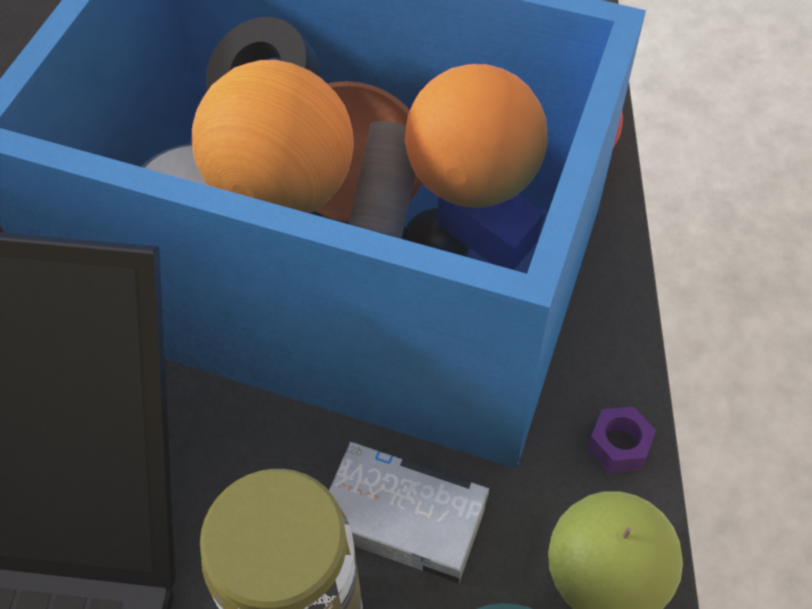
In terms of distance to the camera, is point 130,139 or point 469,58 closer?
point 469,58

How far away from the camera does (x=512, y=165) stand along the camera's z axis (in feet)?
1.692

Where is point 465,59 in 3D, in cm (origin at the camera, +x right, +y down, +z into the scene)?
(3.5, -14.4, 59.9)

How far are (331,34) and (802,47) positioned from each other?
1733mm

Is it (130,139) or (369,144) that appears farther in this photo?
(130,139)

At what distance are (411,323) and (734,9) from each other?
1.899 meters

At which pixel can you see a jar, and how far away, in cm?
(279,545), 41.9 cm

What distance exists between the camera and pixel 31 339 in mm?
483

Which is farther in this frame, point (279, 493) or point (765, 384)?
point (765, 384)

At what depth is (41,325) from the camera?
47.9 centimetres

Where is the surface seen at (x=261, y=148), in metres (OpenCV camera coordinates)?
(-0.070, -0.075, 0.493)

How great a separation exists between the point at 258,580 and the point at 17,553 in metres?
0.193

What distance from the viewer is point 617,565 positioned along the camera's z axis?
0.493 m

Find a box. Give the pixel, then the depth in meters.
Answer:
(408,511), 0.550 meters

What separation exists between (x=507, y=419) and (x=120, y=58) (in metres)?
0.308

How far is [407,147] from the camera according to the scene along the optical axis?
538 mm

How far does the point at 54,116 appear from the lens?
0.552m

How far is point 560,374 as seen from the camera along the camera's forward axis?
0.619 meters

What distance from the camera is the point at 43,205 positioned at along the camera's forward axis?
0.522 metres
